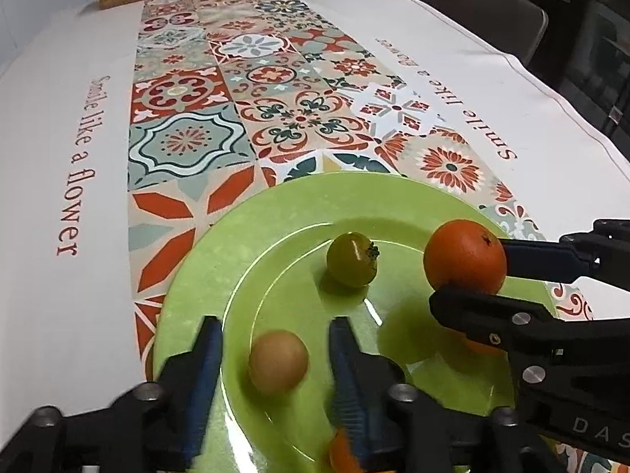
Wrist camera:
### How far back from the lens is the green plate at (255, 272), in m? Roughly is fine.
around 0.19 m

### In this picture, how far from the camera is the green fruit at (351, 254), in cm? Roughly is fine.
around 17 cm

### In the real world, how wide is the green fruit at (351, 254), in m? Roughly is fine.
around 0.03 m

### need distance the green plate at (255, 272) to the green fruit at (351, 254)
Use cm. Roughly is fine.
around 5 cm

